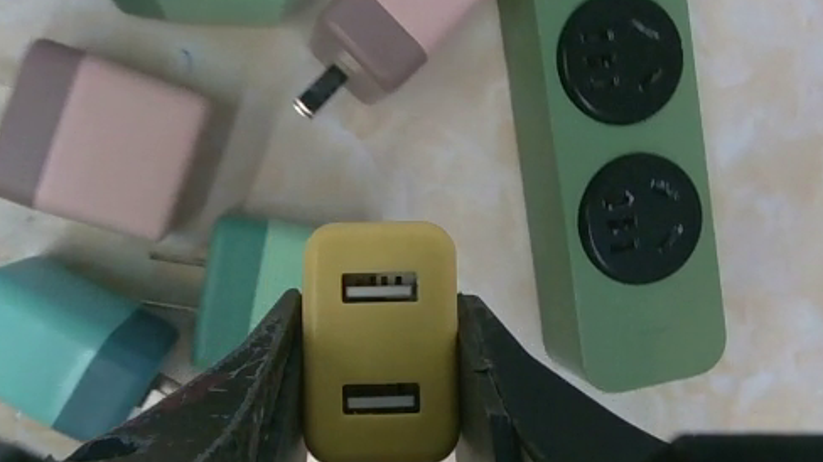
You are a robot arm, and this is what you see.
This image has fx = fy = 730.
distance from camera to the plug at (x=376, y=299)? A rough figure will do.
Answer: About 12 cm
